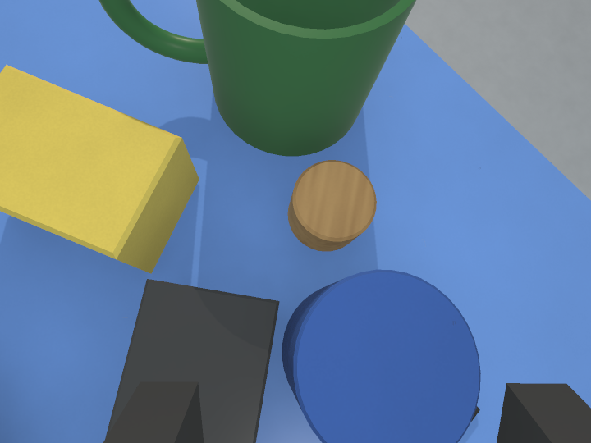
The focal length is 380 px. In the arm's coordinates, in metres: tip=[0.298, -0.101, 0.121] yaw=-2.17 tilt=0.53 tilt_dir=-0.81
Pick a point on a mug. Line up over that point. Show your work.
Mug: pixel (282, 64)
Where the gripper would land: (330, 392)
Offset right in the image: about -0.015 m
Offset up in the image: about 0.093 m
Image right, in the arm's axes = (cos(yaw), sin(yaw)) = (cos(-2.17), sin(-2.17)) = (-0.564, -0.826)
Image up, in the arm's axes = (-sin(yaw), cos(yaw)) = (0.826, -0.564)
Move = offset right * image right + offset up * image up = -0.015 * (-0.564, -0.826) + 0.093 * (0.826, -0.564) = (0.085, -0.040) m
Goal = tip + move = (0.298, -0.101) + (0.085, -0.040) = (0.383, -0.141) m
Distance to move = sqrt(0.085^2 + (-0.040)^2) = 0.094 m
Lined up before moving (within 0.02 m)? 0.094 >= 0.02, so no
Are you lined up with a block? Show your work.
Block: pixel (203, 353)
Where the gripper would land: (330, 392)
Offset right in the image: about -0.038 m
Offset up in the image: about 0.009 m
Image right, in the arm's axes = (cos(yaw), sin(yaw)) = (cos(-2.17), sin(-2.17)) = (-0.564, -0.826)
Image up, in the arm's axes = (-sin(yaw), cos(yaw)) = (0.826, -0.564)
Move = offset right * image right + offset up * image up = -0.038 * (-0.564, -0.826) + 0.009 * (0.826, -0.564) = (0.029, 0.026) m
Goal = tip + move = (0.298, -0.101) + (0.029, 0.026) = (0.327, -0.075) m
Distance to move = sqrt(0.029^2 + 0.026^2) = 0.039 m
Lined up (within 0.02 m)? 0.039 >= 0.02, so no
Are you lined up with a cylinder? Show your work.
Cylinder: pixel (382, 361)
Where the gripper would land: (330, 392)
Offset right in the image: about 0.015 m
Offset up in the image: about 0.008 m
Image right, in the arm's axes = (cos(yaw), sin(yaw)) = (cos(-2.17), sin(-2.17)) = (-0.564, -0.826)
Image up, in the arm's axes = (-sin(yaw), cos(yaw)) = (0.826, -0.564)
Move = offset right * image right + offset up * image up = 0.015 * (-0.564, -0.826) + 0.008 * (0.826, -0.564) = (-0.002, -0.017) m
Goal = tip + move = (0.298, -0.101) + (-0.002, -0.017) = (0.296, -0.118) m
Distance to move = sqrt((-0.002)^2 + (-0.017)^2) = 0.017 m
Lined up (within 0.02 m)? 0.017 < 0.02, so yes
